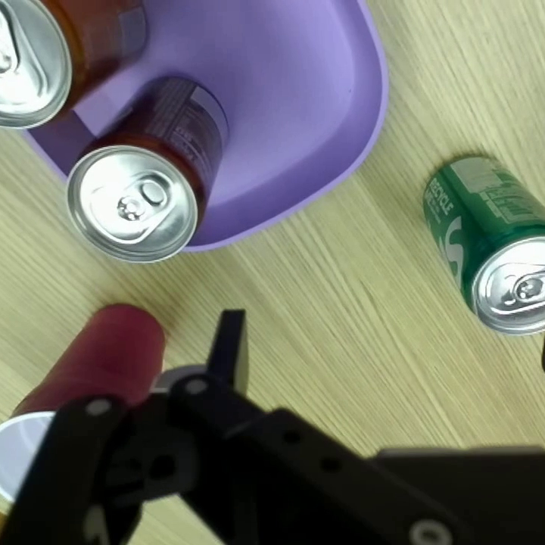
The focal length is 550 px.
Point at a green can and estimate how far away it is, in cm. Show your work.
Position in the image: (511, 252)
Endpoints: (454, 278), (544, 208)
Size in the image = √((544 − 454)² + (278 − 208)²) = 114 px
Actual size ≈ 5.2 cm
Distance from the camera = focal length × actual size / size in the image = 550 × 5.2 / 114 = 25.1 cm
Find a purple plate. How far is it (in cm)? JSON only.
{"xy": [285, 55], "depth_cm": 29.8}
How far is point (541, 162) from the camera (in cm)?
33.1
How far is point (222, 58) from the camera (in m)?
0.299
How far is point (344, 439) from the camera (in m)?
0.458
